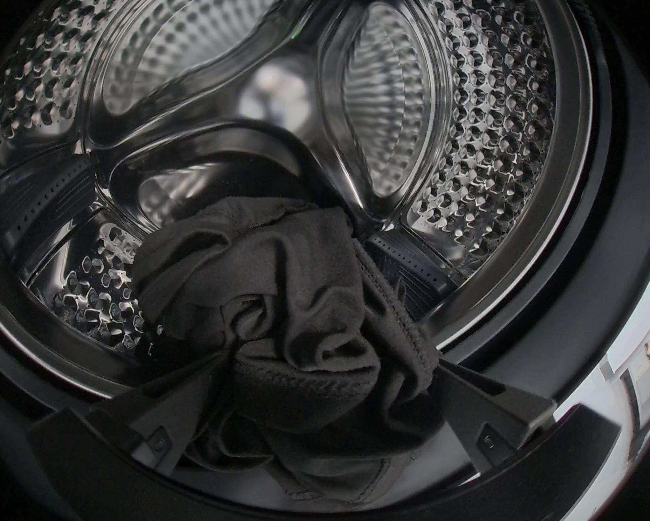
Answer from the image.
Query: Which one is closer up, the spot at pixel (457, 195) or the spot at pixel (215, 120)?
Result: spot at pixel (215, 120)
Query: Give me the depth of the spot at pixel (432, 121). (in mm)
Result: 236
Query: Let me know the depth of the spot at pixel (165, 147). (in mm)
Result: 145
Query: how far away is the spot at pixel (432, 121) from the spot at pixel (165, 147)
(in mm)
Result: 378
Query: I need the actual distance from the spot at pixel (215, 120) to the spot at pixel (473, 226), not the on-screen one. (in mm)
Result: 328
